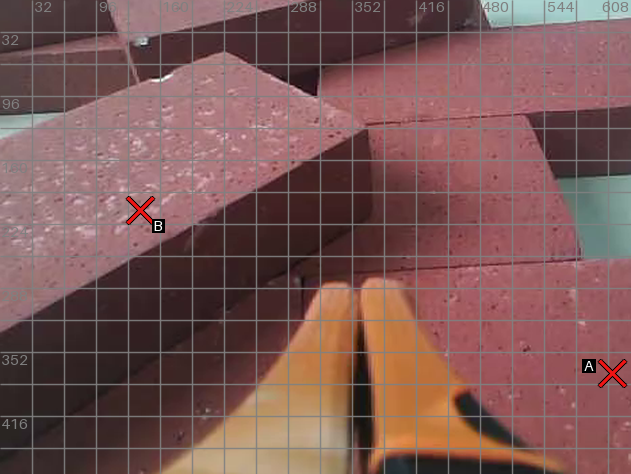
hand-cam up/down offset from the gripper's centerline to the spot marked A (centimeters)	down 8.8
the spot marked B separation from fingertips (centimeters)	16.2
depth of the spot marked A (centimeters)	24.4
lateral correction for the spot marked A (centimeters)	right 9.1
